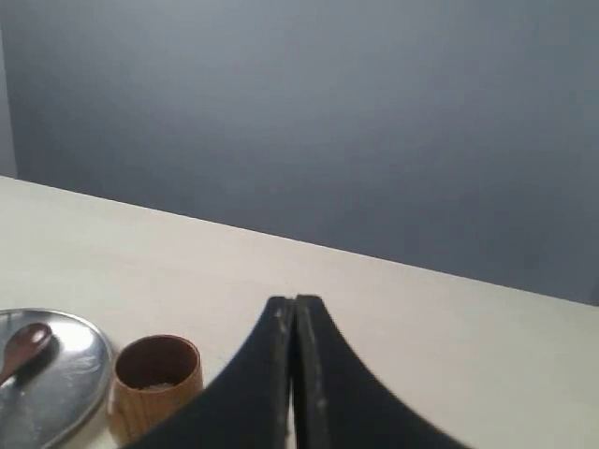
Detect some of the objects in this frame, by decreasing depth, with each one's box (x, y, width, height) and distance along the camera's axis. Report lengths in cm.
- brown wooden spoon: [0, 323, 52, 62]; 45.0 cm
- round metal tray: [0, 309, 112, 140]; 41.7 cm
- brown cup: [108, 335, 95, 110]; 40.7 cm

